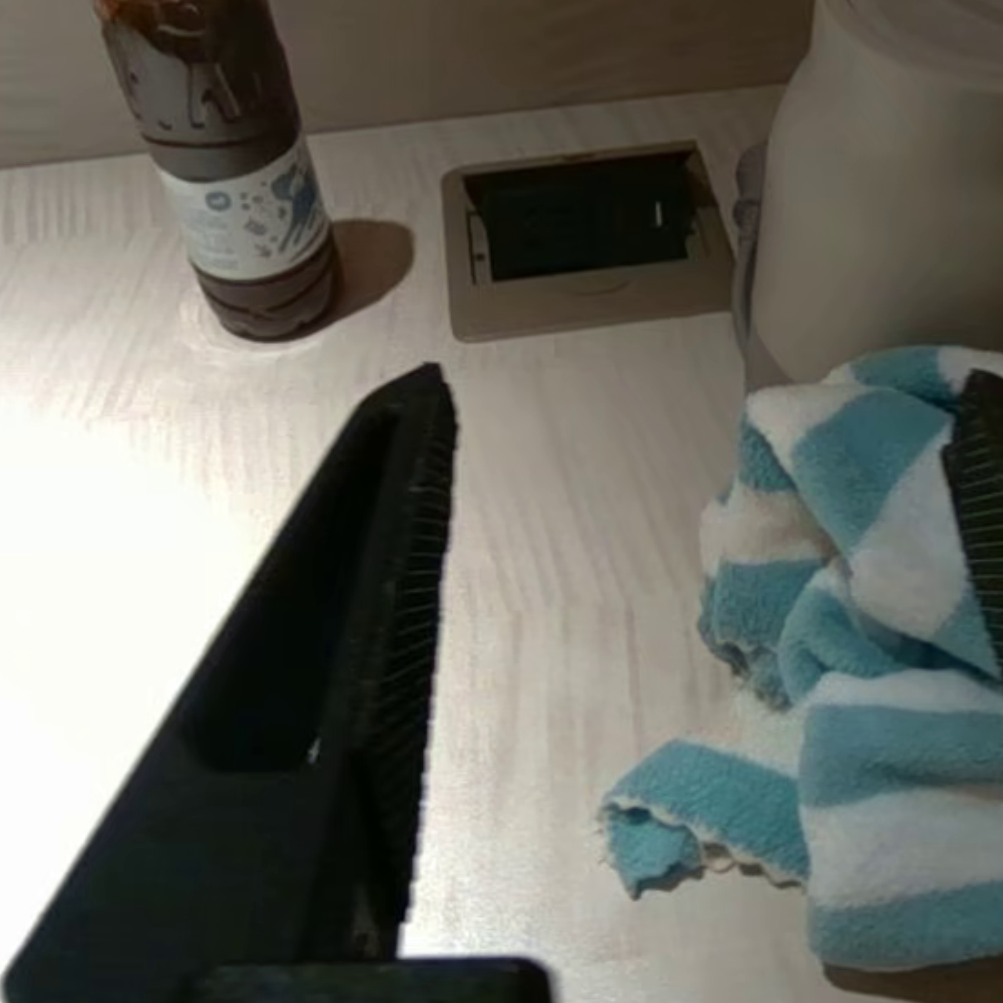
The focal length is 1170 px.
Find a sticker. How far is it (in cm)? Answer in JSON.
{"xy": [253, 217], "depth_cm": 49.1}
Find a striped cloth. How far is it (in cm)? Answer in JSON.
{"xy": [858, 793], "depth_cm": 31.9}
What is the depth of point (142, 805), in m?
0.083
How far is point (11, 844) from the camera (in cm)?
39.1
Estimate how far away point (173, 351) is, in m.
0.541
